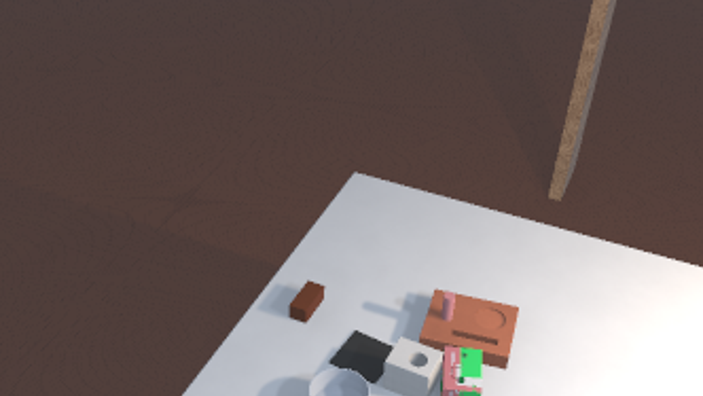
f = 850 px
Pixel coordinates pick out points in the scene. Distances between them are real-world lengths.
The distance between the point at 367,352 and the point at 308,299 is 118 millimetres.
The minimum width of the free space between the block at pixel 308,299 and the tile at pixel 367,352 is 67 millimetres.
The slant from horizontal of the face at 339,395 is 2 deg.
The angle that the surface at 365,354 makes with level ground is 0 deg.
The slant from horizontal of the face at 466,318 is 1 deg.
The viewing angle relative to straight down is 54 deg.
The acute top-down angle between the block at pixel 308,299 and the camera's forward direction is 23 deg.
